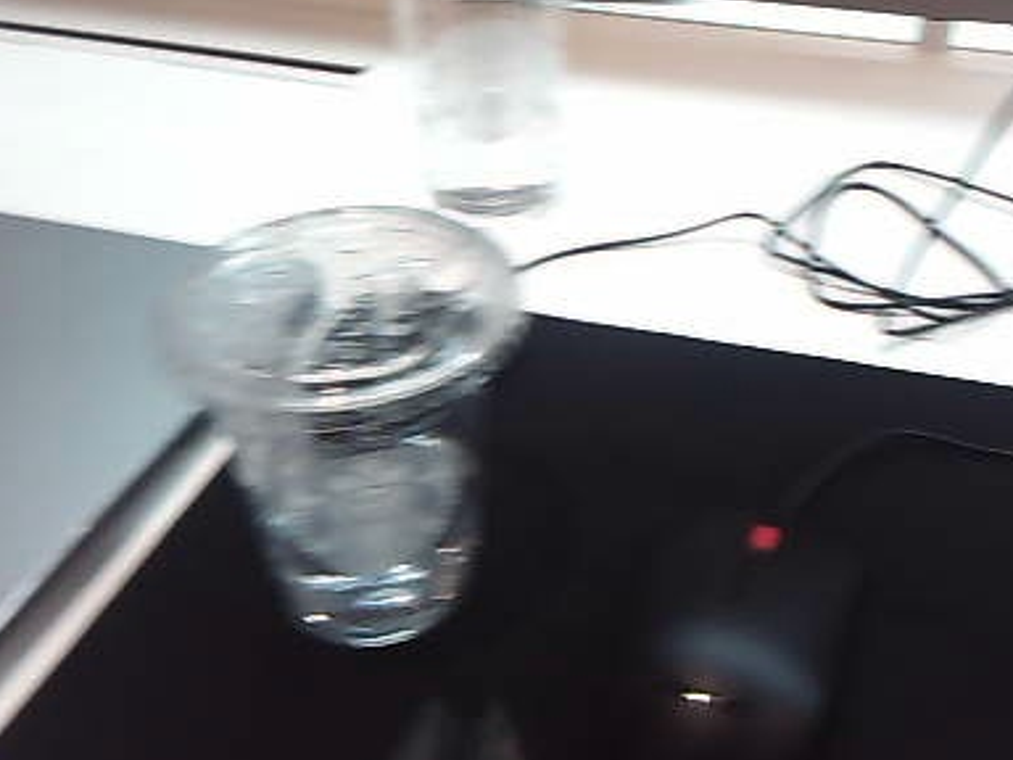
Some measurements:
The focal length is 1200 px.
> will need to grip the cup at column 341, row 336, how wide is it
approximately 8.1 cm
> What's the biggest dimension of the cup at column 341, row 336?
approximately 12.0 cm
